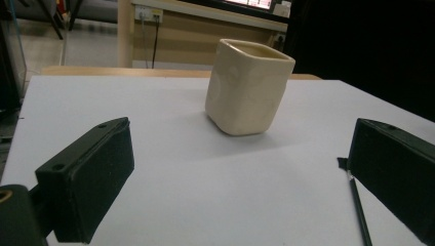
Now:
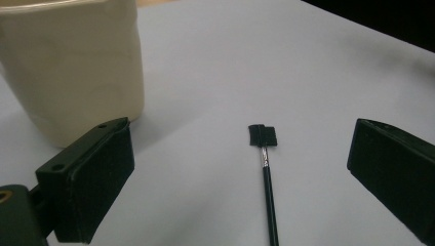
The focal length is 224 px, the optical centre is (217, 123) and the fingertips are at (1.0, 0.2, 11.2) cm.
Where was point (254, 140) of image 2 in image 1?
[342, 166]
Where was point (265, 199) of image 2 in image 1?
[354, 202]
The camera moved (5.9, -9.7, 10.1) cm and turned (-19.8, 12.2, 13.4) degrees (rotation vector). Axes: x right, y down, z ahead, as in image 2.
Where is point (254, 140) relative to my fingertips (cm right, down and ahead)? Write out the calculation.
Match in image 1: (342, 166)
Lens distortion: small
Corrected for the turn = (342, 166) rotated by (19.8, -12.2, -13.4) degrees = (284, 65)
Shift in y = 65 - 140 = -75 px
Pixels from centre = 65 - 123 = -58 px
Depth = (focal length * move down - pixels from centre * move ahead) / shift = (224 * (-9.7) - (-58) * 10.1) / (-75) = (-2172.8 - (-585.8)) / (-75) = -1587 / (-75) = 21.2 cm
Right of the camera = (x - centre x) * depth / focal length = (254 - 217) * 21.2 / 224 = 3.5 cm
Down from the camera = (y - centre y) * depth / focal length = (140 - 123) * 21.2 / 224 = 1.6 cm
From the fingertips = (right, down, depth) - fingertips = (3.5, 1.6, 21.2) - (1.0, 0.2, 11.2) = (2.5, 1.4, 10.0) cm
Between the fingers? no
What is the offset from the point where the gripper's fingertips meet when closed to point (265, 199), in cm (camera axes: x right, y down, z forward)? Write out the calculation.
Match in image 1: (354, 202)
Lens distortion: small
Corrected for the turn = (354, 202) rotated by (19.8, -12.2, -13.4) degrees = (296, 94)
Shift in y = 94 - 199 = -105 px
Pixels from centre = 94 - 123 = -29 px
Depth = (focal length * move down - pixels from centre * move ahead) / shift = (224 * (-9.7) - (-29) * 10.1) / (-105) = (-2172.8 - (-292.9)) / (-105) = -1879.9 / (-105) = 17.9 cm
Right of the camera = (x - centre x) * depth / focal length = (265 - 217) * 17.9 / 224 = 3.8 cm
Down from the camera = (y - centre y) * depth / focal length = (199 - 123) * 17.9 / 224 = 6.1 cm
From the fingertips = (right, down, depth) - fingertips = (3.8, 6.1, 17.9) - (1.0, 0.2, 11.2) = (2.8, 5.9, 6.7) cm
Between the fingers? no
